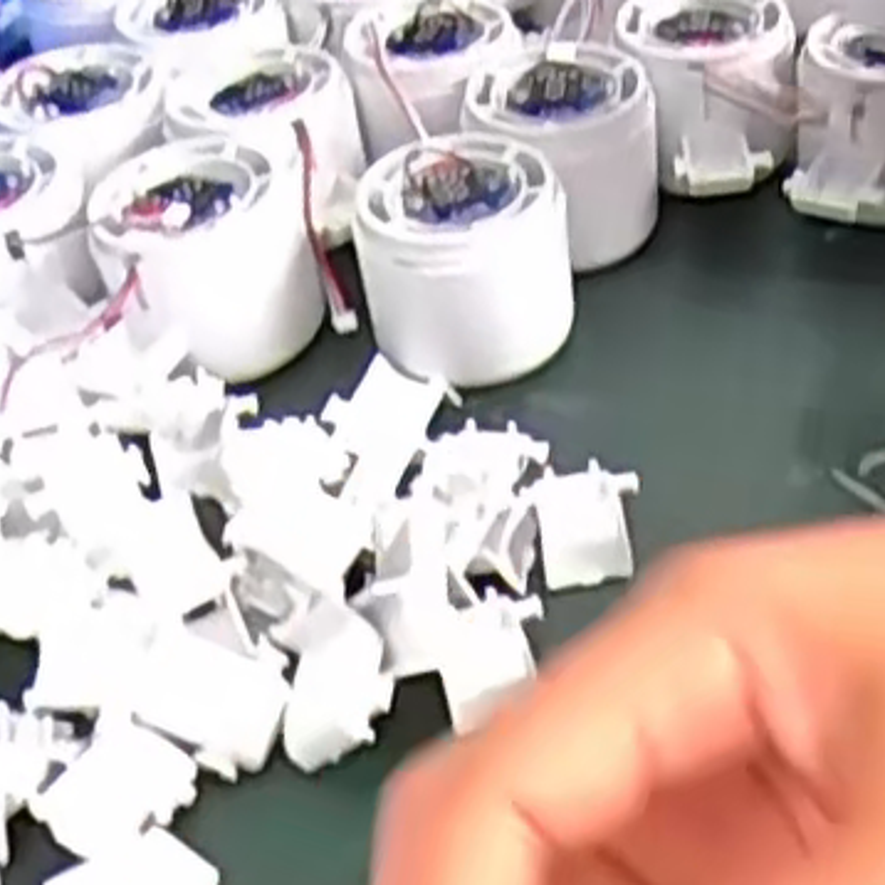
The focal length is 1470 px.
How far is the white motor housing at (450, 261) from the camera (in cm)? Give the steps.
Opposite edges: (462, 133), (462, 388)
Physical size ≈ 7.2 cm
Size in pixels = 388 - 133 = 255 px
Distance from the camera = focal length · physical size / size in pixels = 1470 · 7.2 / 255 = 41.5 cm
